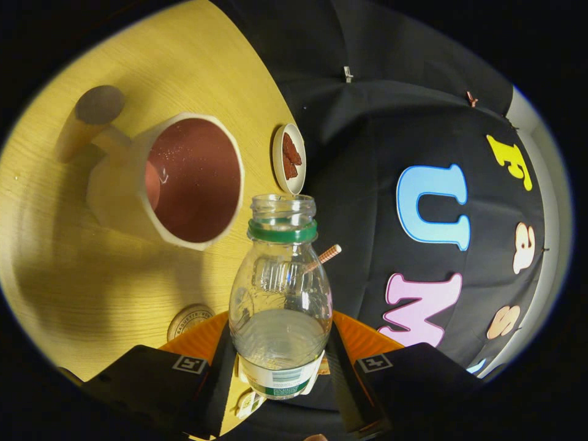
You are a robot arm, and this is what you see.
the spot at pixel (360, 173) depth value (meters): 0.65
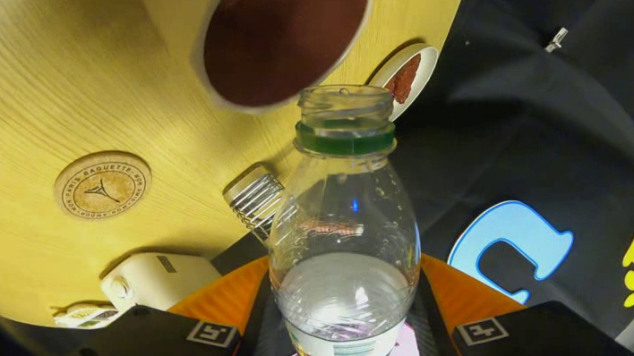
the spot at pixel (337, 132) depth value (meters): 0.09
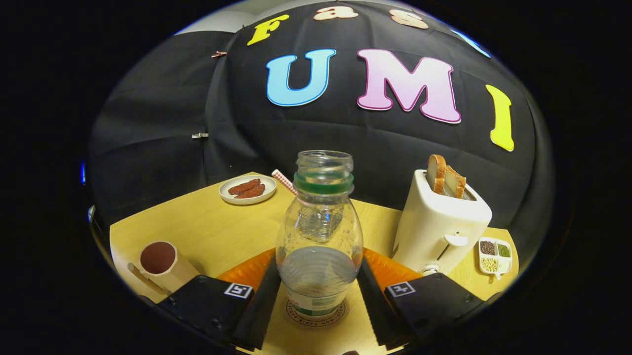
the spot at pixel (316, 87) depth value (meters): 0.48
